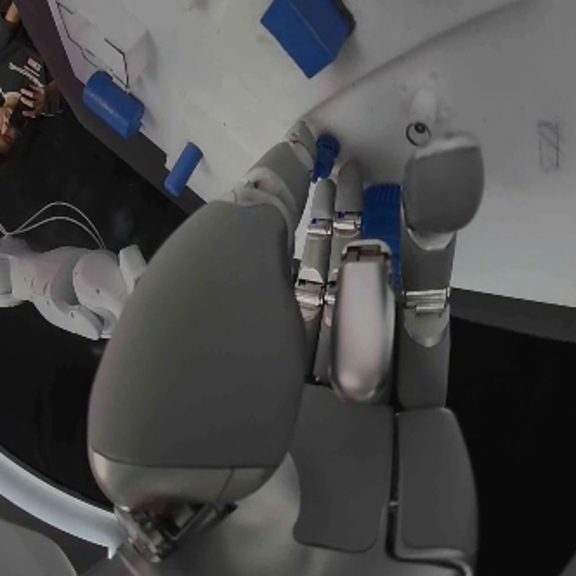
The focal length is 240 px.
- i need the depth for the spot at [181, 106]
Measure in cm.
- approx. 15 centimetres
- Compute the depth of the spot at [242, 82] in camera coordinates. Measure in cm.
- approx. 10 centimetres
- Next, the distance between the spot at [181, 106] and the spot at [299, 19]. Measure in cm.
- approx. 15 centimetres
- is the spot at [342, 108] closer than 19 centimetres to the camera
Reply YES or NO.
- YES
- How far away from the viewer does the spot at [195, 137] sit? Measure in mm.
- approx. 172 millimetres
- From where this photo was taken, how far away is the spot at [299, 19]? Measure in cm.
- approx. 5 centimetres
